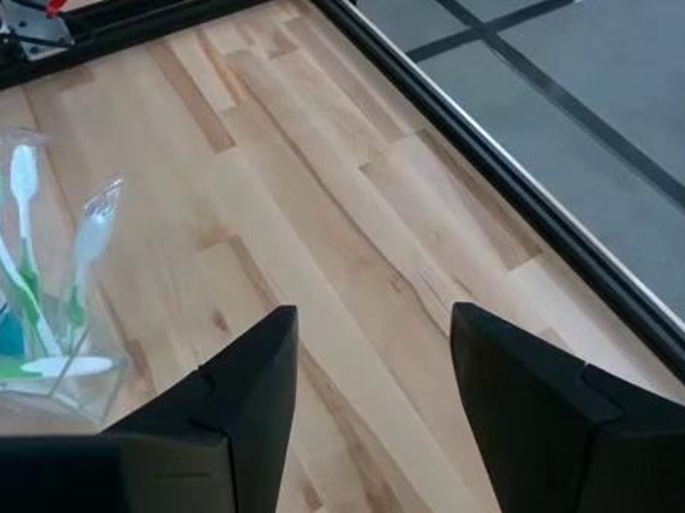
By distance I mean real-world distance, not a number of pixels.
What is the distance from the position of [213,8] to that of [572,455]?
639 mm

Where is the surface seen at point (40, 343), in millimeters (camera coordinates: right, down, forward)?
(-192, 56, 315)

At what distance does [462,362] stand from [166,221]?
384mm

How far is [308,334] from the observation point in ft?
1.28

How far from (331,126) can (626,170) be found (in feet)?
4.71

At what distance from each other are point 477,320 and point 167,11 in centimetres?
60.8

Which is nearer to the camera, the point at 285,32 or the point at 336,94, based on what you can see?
the point at 336,94

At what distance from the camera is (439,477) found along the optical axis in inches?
13.43

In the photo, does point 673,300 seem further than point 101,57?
Yes

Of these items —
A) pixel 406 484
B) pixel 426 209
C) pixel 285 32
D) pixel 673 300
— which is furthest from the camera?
pixel 673 300

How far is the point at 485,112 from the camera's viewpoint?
1.71m

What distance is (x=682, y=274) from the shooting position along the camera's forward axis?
1.41 meters

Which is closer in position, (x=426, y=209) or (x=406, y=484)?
(x=406, y=484)

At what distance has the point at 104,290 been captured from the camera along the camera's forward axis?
40.6 cm

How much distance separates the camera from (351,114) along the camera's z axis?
0.52m

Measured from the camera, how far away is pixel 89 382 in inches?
14.46

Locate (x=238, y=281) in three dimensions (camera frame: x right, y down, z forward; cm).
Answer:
(-8.6, 2.0, 41.3)

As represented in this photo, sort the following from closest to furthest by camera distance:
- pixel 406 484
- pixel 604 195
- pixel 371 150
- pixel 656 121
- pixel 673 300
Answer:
pixel 406 484
pixel 371 150
pixel 673 300
pixel 604 195
pixel 656 121

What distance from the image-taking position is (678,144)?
167.0 centimetres

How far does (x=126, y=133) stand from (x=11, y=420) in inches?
11.03

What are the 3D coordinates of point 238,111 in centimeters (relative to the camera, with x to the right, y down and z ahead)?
(-10.8, -15.1, 51.4)

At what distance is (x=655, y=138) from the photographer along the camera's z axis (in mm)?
1678

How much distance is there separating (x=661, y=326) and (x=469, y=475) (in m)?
0.19
